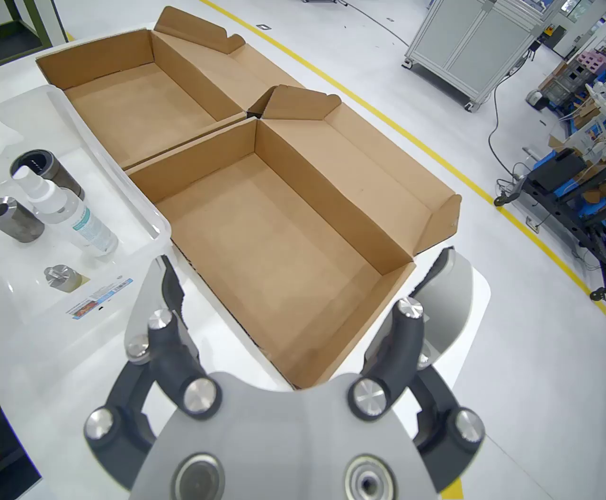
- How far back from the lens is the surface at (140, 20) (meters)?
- 1.720 meters from the camera.
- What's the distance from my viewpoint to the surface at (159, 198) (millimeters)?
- The depth is 334 millimeters.
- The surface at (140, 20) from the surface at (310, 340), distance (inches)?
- About 109.3 inches apart.
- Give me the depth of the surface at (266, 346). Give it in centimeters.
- The depth is 28.0 centimeters.
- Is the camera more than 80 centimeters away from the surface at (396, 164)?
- no
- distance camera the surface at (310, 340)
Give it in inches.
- Looks like 11.6 inches.
